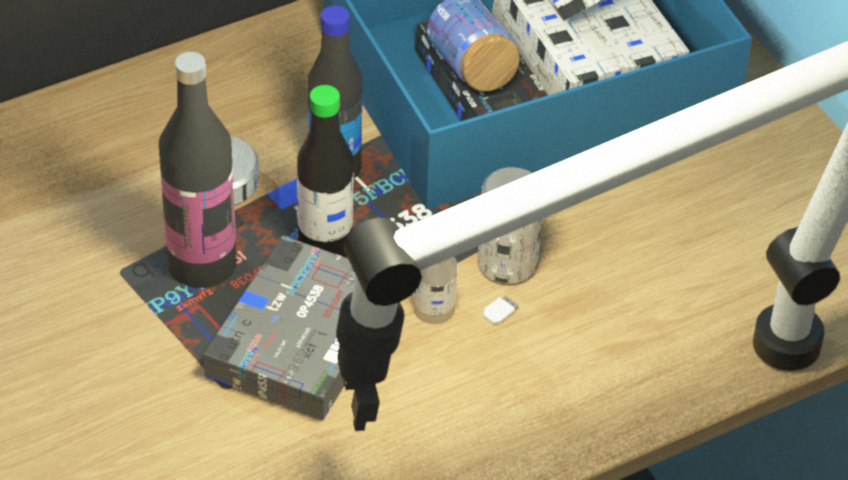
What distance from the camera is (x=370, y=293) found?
2.291m

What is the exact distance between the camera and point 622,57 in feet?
9.427

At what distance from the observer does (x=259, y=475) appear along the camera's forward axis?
2.544 meters

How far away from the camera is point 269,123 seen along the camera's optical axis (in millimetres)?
2886

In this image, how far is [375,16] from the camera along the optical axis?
2.984 meters

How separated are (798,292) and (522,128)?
0.389m

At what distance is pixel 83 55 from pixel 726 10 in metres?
0.772

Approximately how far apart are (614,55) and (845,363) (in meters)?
0.464

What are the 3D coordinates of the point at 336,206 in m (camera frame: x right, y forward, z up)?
(-0.094, 2.673, 0.036)

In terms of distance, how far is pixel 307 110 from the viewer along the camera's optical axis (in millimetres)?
2902

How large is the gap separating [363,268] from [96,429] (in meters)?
0.439

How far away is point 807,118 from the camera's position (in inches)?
114.75

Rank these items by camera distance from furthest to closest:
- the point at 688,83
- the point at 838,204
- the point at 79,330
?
the point at 688,83, the point at 79,330, the point at 838,204

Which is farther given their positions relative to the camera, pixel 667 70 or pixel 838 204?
pixel 667 70

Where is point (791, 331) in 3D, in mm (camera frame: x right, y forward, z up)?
(386, 2627, -96)

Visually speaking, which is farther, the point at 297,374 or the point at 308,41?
the point at 308,41

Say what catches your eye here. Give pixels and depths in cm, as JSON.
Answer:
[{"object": "plug", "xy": [500, 310], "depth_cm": 269.2}]

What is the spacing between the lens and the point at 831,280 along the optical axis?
256.5cm
